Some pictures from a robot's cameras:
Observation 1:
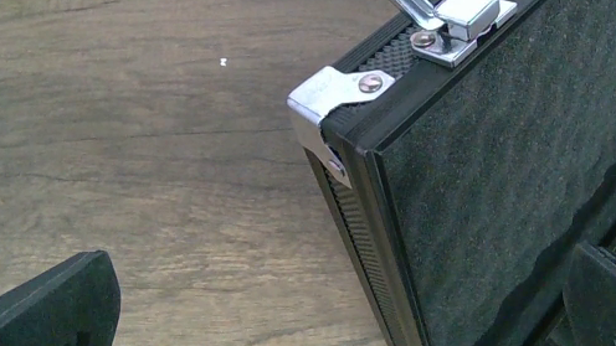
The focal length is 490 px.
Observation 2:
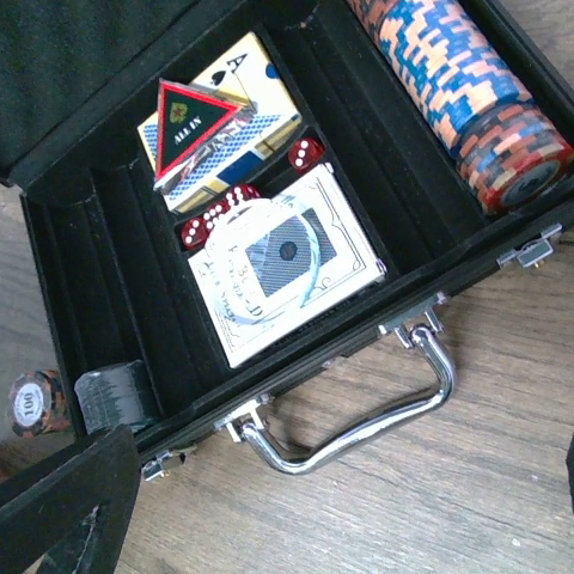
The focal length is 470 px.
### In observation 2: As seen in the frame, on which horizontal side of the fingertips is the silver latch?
right

